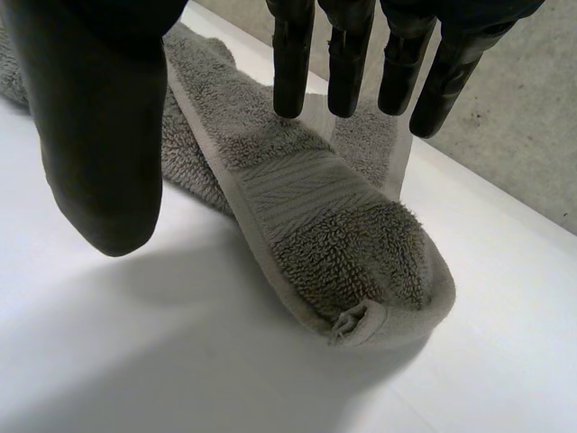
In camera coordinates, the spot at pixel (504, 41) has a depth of 53.1 centimeters.
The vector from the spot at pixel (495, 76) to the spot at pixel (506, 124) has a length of 7.6 centimeters.
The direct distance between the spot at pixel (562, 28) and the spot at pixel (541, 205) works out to 24.9 centimeters.
